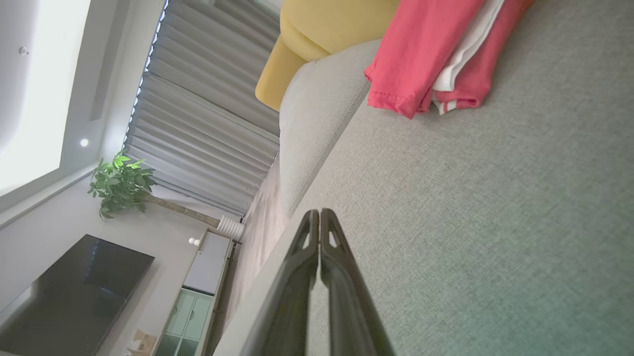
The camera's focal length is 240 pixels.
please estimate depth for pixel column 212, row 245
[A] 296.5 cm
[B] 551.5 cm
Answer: [A] 296.5 cm
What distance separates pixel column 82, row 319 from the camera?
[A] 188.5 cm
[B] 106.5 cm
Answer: [A] 188.5 cm
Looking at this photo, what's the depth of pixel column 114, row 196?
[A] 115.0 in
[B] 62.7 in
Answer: [A] 115.0 in
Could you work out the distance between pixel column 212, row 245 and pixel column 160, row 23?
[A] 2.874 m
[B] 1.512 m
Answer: [A] 2.874 m
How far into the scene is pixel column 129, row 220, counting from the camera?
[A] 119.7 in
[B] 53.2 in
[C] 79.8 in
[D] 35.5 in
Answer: [A] 119.7 in
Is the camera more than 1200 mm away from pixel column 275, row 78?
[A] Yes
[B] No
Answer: [A] Yes
